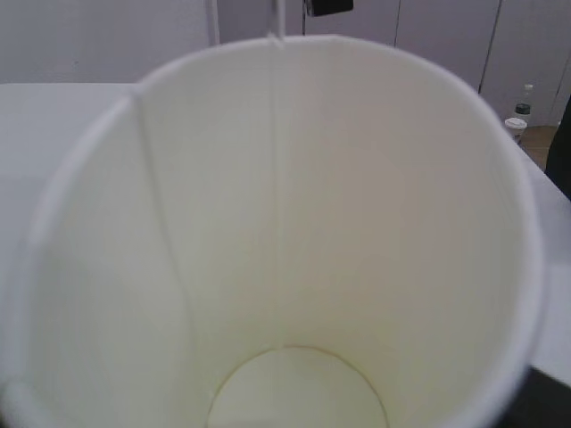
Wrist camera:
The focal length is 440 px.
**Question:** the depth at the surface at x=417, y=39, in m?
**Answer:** 1.700

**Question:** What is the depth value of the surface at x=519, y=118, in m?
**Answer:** 1.645

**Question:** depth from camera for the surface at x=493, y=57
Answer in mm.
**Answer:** 1704

